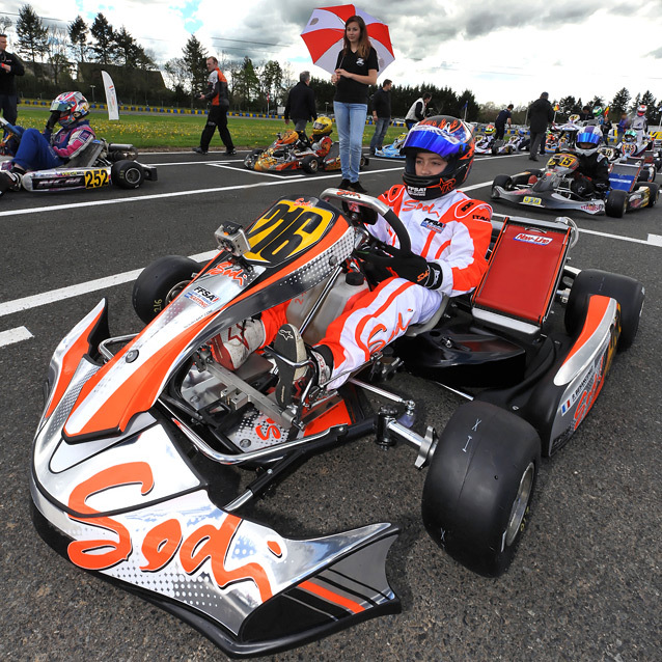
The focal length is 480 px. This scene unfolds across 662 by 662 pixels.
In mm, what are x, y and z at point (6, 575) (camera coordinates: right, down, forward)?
(-953, 718, 1404)

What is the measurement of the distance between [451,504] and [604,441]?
1170mm

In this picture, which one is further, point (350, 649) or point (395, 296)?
point (395, 296)

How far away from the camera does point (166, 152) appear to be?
9.88 m

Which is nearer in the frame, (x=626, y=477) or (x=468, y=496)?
(x=468, y=496)

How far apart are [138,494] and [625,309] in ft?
8.23

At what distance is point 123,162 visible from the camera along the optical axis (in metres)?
6.04

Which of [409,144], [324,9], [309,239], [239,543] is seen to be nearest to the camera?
[239,543]

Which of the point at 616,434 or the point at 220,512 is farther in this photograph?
the point at 616,434

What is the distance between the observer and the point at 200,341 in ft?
5.32

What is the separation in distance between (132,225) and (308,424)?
12.0ft

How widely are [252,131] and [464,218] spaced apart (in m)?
16.6

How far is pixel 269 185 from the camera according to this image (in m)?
7.18

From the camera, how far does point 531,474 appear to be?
1566mm

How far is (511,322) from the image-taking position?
220 cm

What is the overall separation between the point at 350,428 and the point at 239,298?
62 centimetres

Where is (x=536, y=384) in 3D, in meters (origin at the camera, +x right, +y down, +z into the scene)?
(0.90, 0.23, 2.08)

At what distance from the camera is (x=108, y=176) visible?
6031 mm

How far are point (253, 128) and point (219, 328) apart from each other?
65.7 ft

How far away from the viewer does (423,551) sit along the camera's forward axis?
5.23ft

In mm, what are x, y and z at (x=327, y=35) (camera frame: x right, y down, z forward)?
(-62, -5055, 8180)

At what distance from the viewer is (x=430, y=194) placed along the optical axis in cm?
240

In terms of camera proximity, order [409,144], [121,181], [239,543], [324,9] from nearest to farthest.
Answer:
[239,543] → [409,144] → [121,181] → [324,9]
